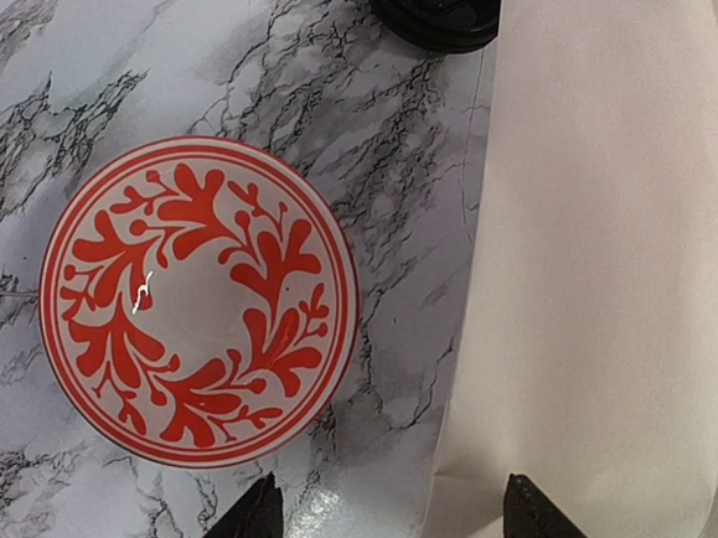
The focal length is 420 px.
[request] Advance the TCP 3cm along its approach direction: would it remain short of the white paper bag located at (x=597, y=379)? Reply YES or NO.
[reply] NO.
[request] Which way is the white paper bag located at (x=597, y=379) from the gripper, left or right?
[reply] right
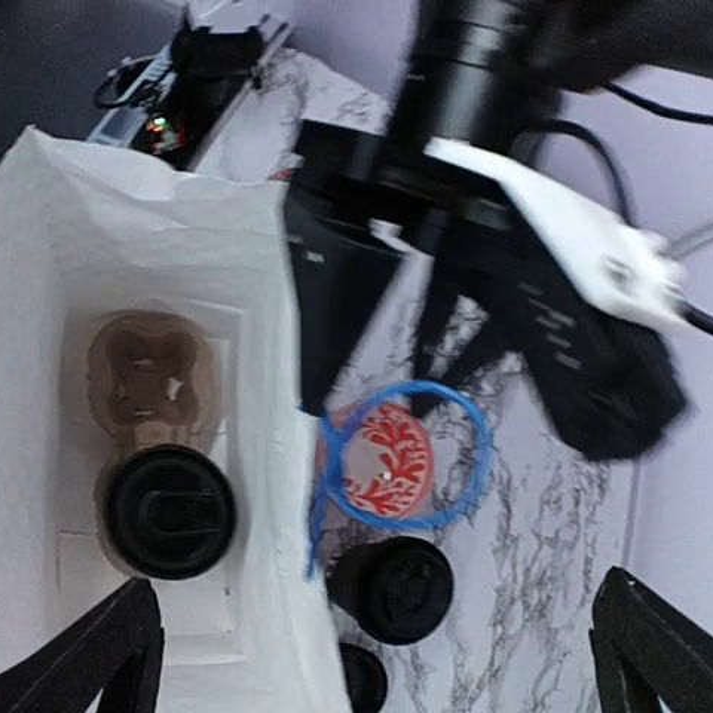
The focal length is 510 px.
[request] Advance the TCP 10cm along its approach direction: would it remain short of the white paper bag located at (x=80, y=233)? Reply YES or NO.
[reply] YES.
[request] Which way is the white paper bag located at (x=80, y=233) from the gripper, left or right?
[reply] left
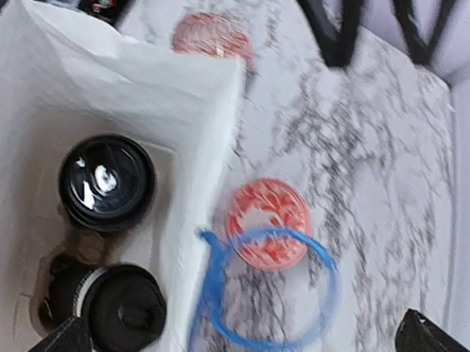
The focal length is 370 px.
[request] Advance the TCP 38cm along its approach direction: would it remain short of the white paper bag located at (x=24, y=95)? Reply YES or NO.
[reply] NO.
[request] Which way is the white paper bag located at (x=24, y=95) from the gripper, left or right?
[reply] left
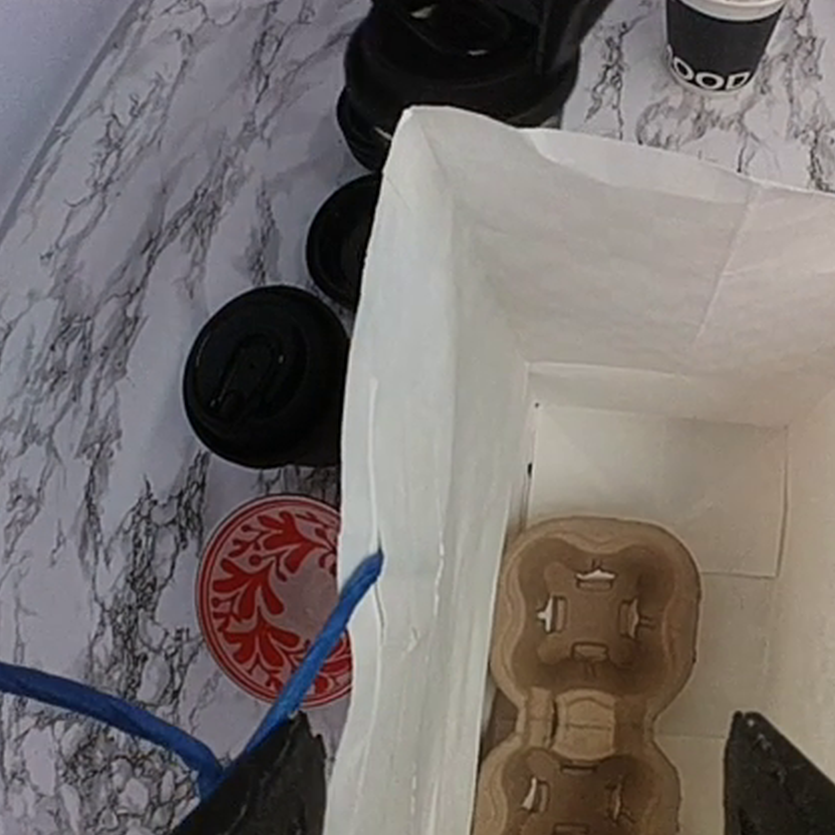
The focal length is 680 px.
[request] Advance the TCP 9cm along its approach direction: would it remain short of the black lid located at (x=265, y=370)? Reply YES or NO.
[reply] YES.
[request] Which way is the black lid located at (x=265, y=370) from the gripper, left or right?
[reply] left
